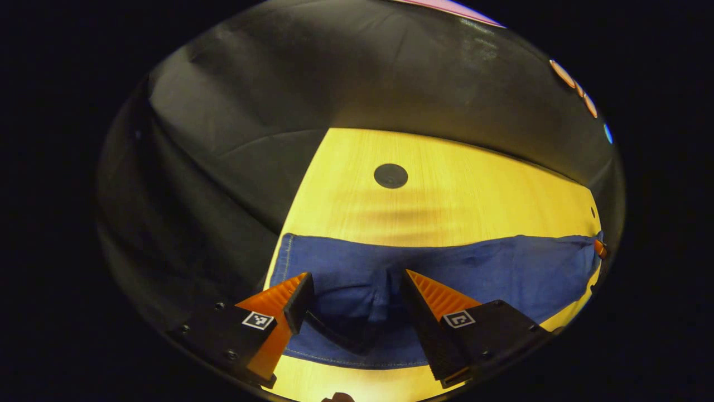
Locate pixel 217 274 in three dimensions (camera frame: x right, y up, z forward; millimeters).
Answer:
(-452, -261, 404)

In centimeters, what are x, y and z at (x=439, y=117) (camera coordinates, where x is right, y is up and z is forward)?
(15.2, 17.9, 26.7)

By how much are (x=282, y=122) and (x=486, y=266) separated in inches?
18.49

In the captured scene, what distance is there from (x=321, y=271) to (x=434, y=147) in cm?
32.5

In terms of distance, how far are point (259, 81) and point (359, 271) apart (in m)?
0.392

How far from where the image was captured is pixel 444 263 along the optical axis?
194 millimetres

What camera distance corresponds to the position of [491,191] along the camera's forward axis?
0.268 m

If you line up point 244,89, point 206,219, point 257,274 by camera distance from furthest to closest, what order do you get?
point 257,274
point 206,219
point 244,89

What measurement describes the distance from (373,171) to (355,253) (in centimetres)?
16.3

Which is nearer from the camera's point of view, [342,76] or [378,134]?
[342,76]

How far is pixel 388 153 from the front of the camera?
1.051 feet

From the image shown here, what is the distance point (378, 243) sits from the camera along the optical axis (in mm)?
230

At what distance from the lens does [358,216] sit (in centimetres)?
25.6

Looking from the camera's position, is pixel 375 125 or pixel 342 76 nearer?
pixel 342 76

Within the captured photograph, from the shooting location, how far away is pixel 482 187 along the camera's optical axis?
0.274 m

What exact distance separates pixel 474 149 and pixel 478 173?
7.8cm

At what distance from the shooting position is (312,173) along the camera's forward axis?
0.995 feet

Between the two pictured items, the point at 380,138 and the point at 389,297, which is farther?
the point at 380,138

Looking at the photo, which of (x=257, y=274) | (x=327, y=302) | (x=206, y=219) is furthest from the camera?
(x=257, y=274)

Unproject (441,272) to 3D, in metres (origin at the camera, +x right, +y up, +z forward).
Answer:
(0.104, -0.097, 0.187)

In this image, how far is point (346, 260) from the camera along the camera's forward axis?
0.203m

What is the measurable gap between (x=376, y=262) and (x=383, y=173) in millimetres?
169

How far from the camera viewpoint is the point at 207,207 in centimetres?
38.5
